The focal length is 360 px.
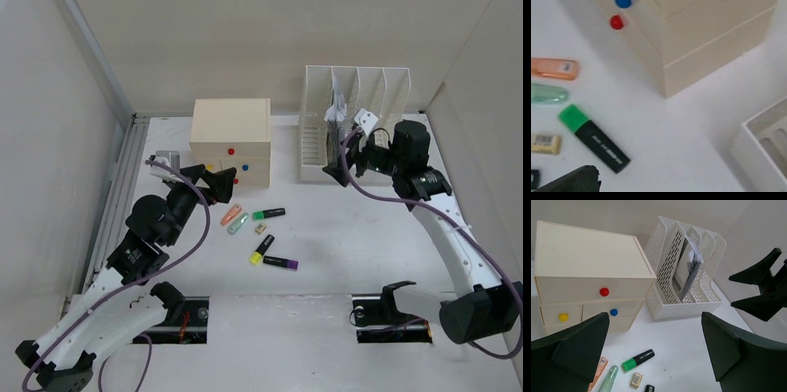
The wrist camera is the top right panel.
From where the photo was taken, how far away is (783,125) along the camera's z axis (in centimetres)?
44.8

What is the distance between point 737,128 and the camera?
1.494 ft

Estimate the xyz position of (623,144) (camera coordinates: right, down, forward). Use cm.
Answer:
(-4.3, 6.0, 45.3)

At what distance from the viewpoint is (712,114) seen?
0.47 meters

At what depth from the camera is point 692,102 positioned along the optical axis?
0.47m

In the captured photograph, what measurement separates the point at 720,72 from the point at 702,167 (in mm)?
140

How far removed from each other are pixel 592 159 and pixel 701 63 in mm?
180

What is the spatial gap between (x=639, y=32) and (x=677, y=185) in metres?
0.19

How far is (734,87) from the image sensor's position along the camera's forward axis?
19.01 inches

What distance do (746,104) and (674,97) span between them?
0.10m

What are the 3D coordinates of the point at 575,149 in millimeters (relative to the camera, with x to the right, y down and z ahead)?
(-101, 66, 452)

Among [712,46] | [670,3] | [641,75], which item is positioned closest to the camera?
[670,3]

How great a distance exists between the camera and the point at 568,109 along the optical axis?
0.46 m

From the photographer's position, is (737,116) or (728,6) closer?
(728,6)

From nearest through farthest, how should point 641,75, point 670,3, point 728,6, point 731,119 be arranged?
point 670,3
point 728,6
point 731,119
point 641,75

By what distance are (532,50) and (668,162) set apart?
0.802ft

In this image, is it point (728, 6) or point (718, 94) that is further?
point (718, 94)

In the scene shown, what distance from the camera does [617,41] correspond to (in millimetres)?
522

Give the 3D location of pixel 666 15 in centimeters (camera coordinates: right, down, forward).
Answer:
(0.8, -7.2, 33.3)

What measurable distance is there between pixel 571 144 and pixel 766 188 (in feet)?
0.79

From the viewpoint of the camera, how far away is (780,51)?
507 millimetres

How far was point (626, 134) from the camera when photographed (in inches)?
18.03

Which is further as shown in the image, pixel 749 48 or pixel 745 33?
pixel 749 48
